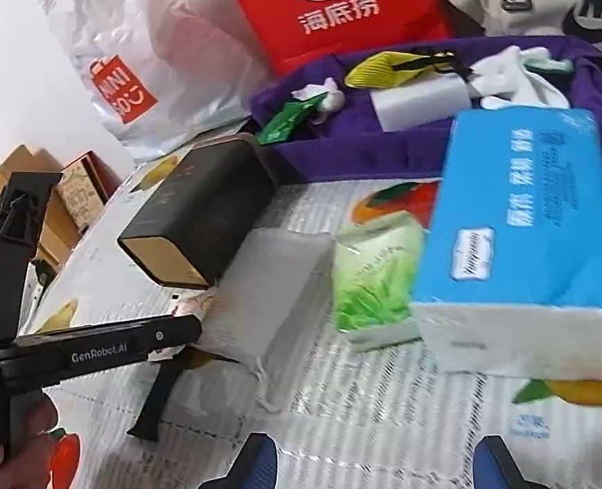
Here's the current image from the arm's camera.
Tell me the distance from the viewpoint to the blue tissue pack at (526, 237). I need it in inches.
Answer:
6.1 inches.
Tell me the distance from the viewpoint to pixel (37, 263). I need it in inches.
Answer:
45.9 inches.
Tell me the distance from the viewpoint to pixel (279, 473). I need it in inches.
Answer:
7.5 inches.
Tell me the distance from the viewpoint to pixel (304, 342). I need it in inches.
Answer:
9.6 inches.
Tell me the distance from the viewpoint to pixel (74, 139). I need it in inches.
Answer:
35.0 inches.
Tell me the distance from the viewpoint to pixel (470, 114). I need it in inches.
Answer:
9.5 inches.
